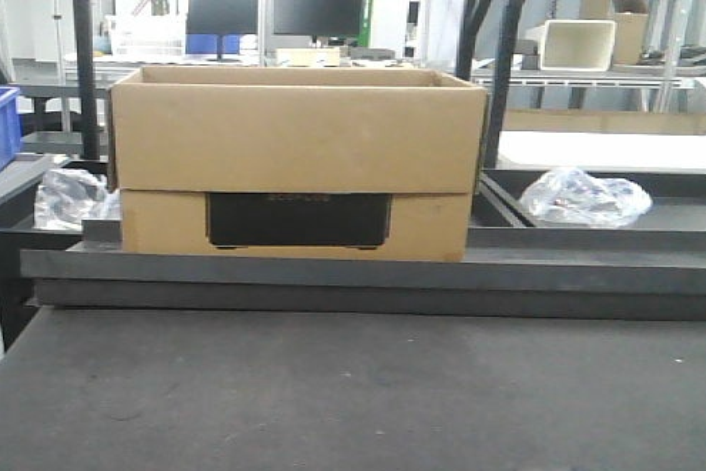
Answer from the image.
deeper of the cardboard box at 268,163 and the plastic bag at 566,196: plastic bag
the cardboard box at 268,163 len (metres): 0.5
